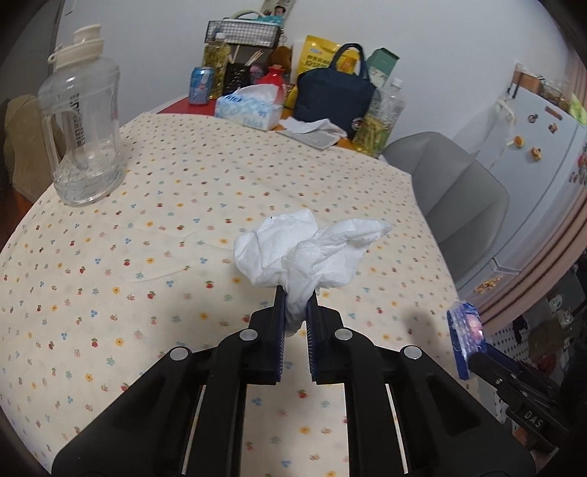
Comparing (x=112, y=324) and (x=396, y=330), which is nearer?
(x=112, y=324)

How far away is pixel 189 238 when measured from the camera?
221 millimetres

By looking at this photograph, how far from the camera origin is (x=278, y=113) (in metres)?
0.478

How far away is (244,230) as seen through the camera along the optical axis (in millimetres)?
251

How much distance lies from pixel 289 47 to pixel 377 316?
0.917 metres

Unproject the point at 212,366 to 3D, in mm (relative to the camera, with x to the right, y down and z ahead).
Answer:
(-25, 41, 59)

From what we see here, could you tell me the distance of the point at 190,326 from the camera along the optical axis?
161 millimetres

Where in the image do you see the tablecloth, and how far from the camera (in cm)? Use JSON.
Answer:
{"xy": [154, 206], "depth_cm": 23.5}

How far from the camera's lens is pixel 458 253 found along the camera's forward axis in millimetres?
512

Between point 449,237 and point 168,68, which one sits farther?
point 168,68

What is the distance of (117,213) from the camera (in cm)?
21.0

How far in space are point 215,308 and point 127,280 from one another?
9.1 centimetres

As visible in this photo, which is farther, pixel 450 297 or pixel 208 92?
pixel 208 92

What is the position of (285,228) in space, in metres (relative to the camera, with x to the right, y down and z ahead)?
(-0.005, -0.004, 0.132)

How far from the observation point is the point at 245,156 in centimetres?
36.9

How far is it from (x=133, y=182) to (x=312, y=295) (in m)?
0.291

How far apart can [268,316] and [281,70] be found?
0.629 m

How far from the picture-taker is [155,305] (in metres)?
0.161
